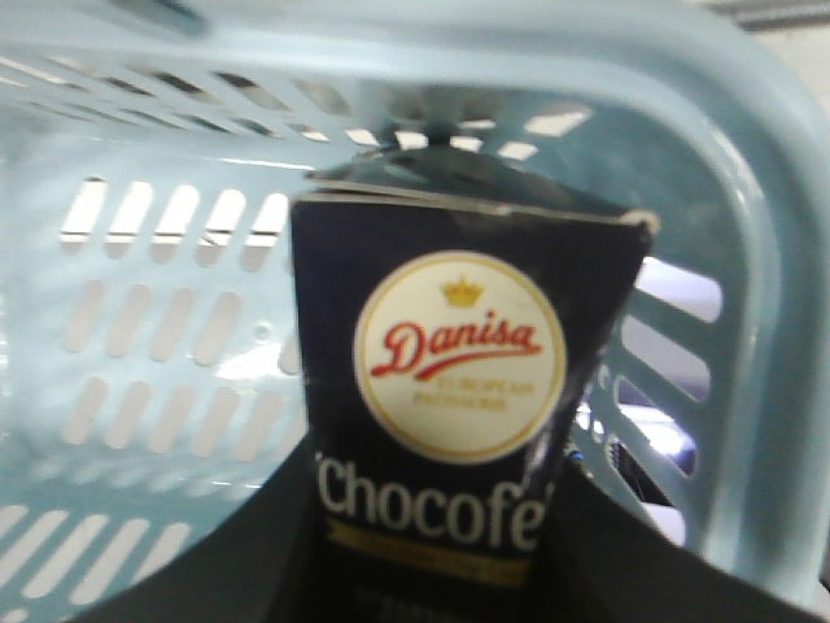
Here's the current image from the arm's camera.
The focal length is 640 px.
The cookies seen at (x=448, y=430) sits 71 millimetres from the camera.
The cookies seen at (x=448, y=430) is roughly 33 millimetres across.
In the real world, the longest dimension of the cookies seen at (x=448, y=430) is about 58 millimetres.
